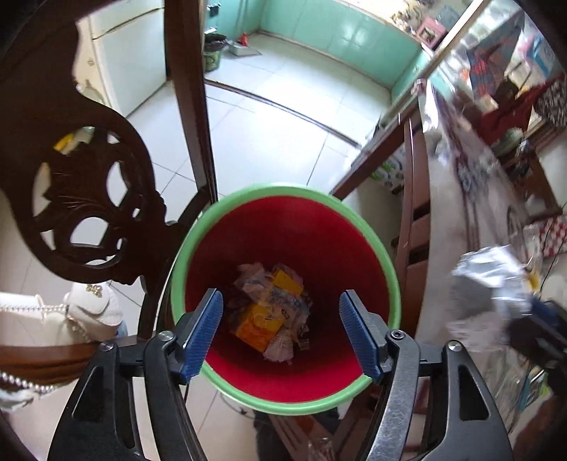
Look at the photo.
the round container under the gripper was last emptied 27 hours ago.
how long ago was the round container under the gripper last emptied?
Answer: it was last emptied 27 hours ago.
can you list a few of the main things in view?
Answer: a round bin, crumpled wrappers, a carved wooden chair, a table, a tiled floor, gripper fingers
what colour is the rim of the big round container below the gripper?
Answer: light green
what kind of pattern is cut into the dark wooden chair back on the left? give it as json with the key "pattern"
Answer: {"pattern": "carved openwork with curved, petal-like cutouts"}
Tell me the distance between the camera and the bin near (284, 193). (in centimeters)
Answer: Around 23.7 centimeters
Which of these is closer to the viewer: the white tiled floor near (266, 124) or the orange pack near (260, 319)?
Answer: The orange pack
